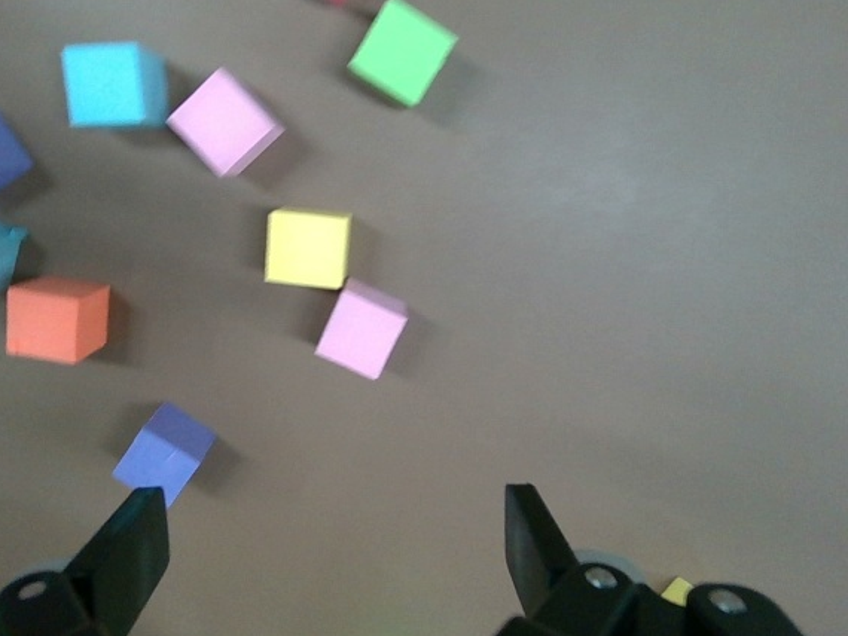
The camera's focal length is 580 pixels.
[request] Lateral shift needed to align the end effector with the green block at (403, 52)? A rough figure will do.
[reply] 4 centimetres right
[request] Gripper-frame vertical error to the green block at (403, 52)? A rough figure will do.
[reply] 21 centimetres up
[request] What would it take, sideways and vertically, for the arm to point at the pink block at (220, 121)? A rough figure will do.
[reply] 11 centimetres left / 16 centimetres up
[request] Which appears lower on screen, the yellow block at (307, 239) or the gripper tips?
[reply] the gripper tips
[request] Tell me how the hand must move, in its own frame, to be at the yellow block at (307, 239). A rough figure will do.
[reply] 4 centimetres left / 6 centimetres up / 33 centimetres forward
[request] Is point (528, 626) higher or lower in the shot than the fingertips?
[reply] lower
